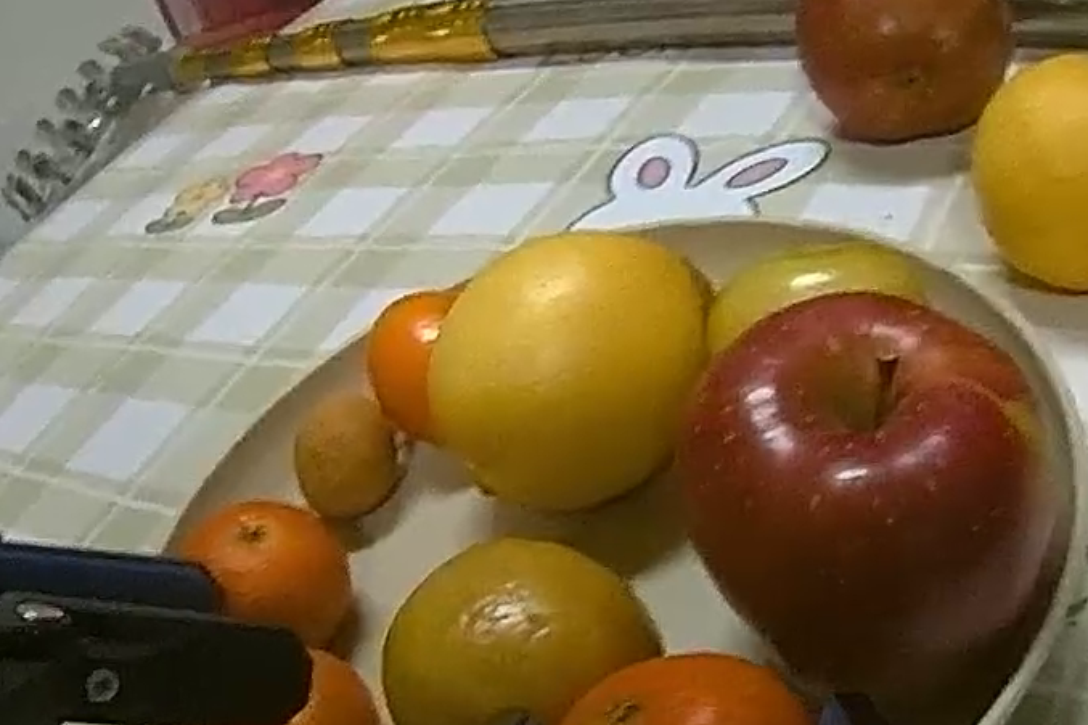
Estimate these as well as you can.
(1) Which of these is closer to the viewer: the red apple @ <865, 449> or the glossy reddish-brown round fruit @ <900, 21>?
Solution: the red apple
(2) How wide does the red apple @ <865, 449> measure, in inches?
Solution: 2.2 in
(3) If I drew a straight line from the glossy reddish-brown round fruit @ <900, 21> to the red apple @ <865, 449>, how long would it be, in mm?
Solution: 197 mm
